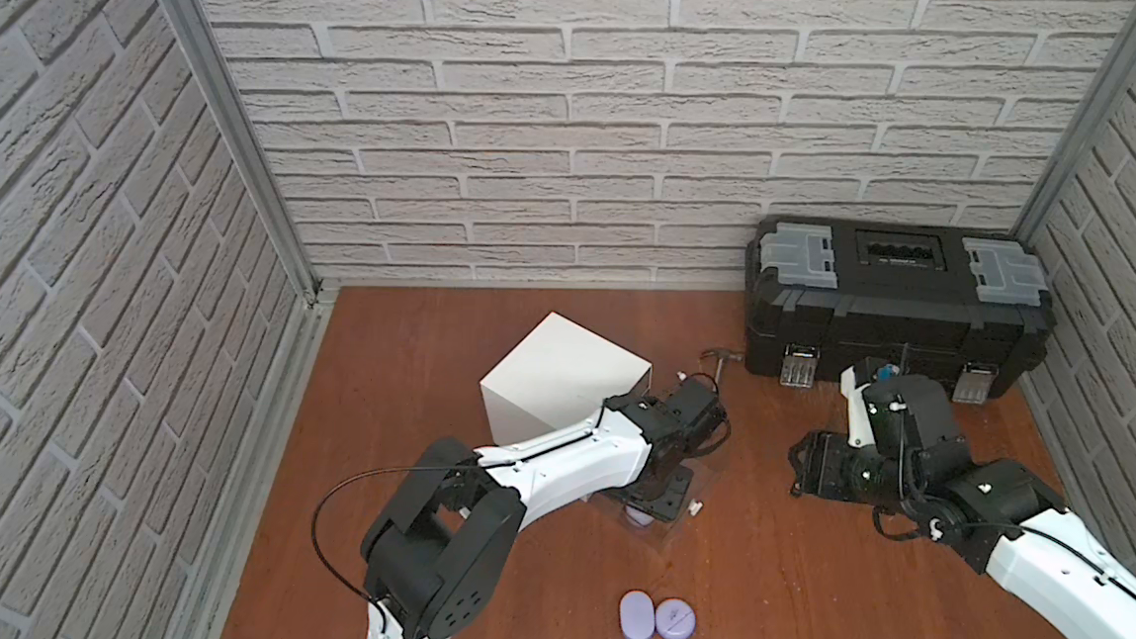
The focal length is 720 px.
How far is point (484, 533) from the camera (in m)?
0.509
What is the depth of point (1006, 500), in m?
0.544
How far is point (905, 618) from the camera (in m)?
0.880
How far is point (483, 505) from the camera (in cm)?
51.3
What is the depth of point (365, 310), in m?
1.208
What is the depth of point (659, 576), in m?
0.909
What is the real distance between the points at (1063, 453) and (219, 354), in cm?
123.5
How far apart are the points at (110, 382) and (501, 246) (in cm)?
59.7
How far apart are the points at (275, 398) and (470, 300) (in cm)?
34.2
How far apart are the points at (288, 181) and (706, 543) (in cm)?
82.0
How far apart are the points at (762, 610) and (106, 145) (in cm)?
91.4
